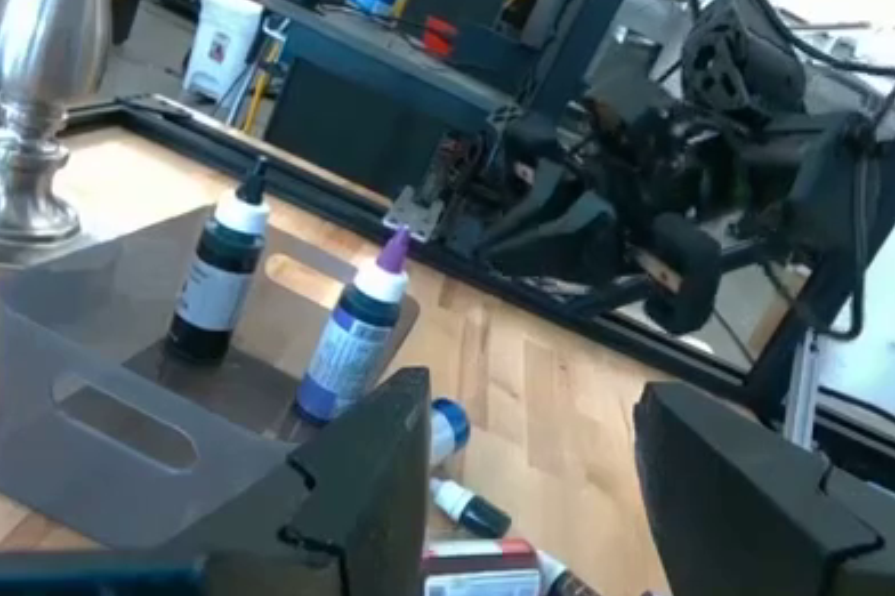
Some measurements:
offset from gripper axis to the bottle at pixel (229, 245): 0.150 metres left; 0.073 metres down
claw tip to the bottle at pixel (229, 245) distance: 0.348 metres
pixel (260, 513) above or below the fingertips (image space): below
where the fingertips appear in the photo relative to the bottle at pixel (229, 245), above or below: below
